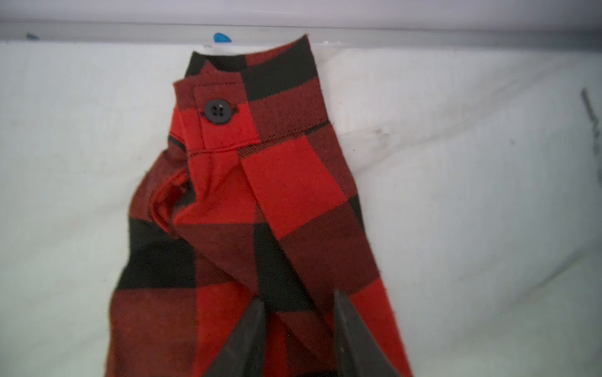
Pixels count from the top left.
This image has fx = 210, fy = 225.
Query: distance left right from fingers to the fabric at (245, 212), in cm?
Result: I'd say 2.2 cm left.
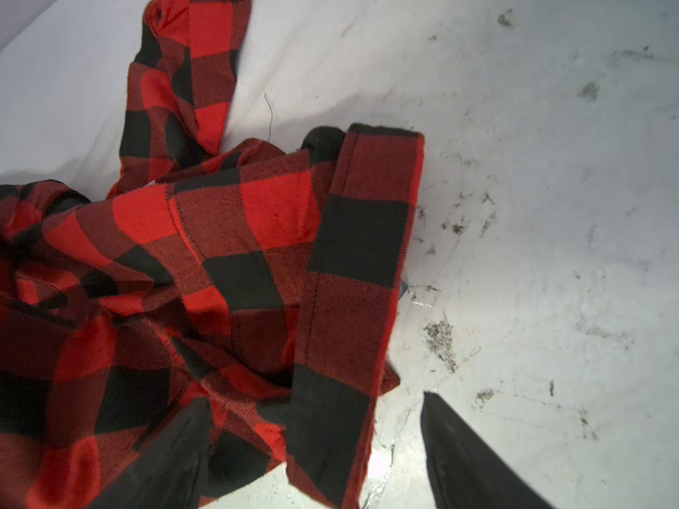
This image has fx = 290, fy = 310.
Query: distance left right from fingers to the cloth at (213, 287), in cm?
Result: I'd say 6.5 cm left.
